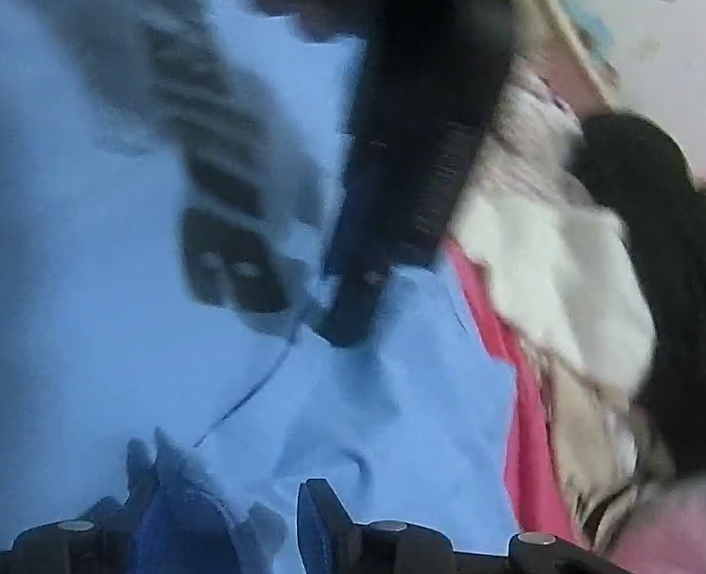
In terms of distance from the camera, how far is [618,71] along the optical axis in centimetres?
152.6

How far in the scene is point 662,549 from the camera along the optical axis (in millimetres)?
368

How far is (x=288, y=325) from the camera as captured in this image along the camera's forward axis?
0.774 feet

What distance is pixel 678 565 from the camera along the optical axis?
33.3 cm

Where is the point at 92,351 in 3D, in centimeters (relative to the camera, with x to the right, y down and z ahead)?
(-6.6, 1.6, 16.3)

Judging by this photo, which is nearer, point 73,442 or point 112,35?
point 73,442

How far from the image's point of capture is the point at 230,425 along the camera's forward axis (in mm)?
188

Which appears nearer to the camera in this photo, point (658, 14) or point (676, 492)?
point (676, 492)

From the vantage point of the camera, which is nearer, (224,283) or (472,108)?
(472,108)

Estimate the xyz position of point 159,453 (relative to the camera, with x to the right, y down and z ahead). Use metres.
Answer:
(-0.049, 0.042, 0.164)

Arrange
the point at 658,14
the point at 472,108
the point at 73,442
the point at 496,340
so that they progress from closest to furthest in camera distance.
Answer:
the point at 73,442, the point at 472,108, the point at 496,340, the point at 658,14

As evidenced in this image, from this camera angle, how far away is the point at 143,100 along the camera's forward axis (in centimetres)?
22.5

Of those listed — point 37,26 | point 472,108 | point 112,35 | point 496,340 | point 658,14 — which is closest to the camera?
point 472,108

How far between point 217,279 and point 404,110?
81 millimetres

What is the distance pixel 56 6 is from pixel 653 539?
43.9cm

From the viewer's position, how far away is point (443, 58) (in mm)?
168

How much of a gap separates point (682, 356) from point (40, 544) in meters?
0.480

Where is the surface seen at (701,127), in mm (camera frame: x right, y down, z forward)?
(805, -368, 1374)

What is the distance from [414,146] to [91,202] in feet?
0.303

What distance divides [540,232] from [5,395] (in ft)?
1.429

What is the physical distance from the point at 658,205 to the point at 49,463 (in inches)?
19.63

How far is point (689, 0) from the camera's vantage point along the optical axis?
1426mm

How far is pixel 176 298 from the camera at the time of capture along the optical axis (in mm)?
197
